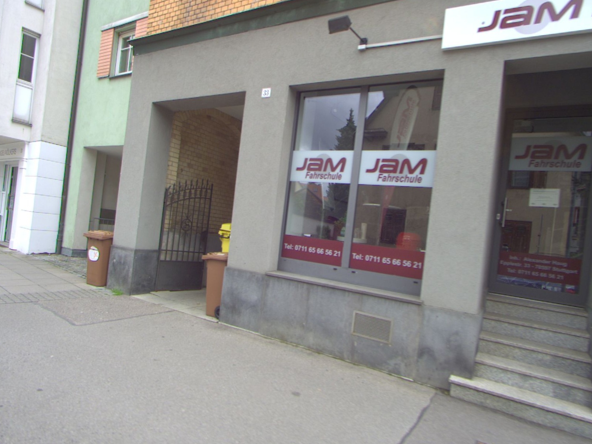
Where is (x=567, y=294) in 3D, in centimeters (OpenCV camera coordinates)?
(314, 81, 451)

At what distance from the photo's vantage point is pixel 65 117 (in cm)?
960

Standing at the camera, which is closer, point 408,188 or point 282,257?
point 408,188

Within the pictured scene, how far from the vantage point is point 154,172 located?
21.7ft

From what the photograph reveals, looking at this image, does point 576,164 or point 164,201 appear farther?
point 164,201

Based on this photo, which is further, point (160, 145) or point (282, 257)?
point (160, 145)

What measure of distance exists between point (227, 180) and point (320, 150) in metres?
3.20

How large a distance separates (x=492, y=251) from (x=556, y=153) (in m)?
1.34

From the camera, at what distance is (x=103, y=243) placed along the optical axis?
260 inches

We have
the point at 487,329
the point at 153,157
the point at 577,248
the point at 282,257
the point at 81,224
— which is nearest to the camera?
the point at 487,329

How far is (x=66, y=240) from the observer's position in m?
9.56

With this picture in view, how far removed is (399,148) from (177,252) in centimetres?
440

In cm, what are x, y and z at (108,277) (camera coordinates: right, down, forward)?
(-329, 93, 670)

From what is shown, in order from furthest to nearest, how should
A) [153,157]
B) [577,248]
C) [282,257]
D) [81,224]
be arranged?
1. [81,224]
2. [577,248]
3. [153,157]
4. [282,257]

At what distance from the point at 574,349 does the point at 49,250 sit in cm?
1054

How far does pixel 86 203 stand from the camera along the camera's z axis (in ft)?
31.5

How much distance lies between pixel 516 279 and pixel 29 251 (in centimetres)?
1006

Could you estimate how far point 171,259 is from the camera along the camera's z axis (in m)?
7.11

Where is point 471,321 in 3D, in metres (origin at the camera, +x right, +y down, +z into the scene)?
(1.72, 0.94, 3.81)

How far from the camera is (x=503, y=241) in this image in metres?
4.91

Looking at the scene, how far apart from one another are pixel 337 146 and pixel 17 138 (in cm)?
794

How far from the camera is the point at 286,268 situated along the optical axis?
516 cm

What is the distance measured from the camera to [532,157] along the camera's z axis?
481 centimetres
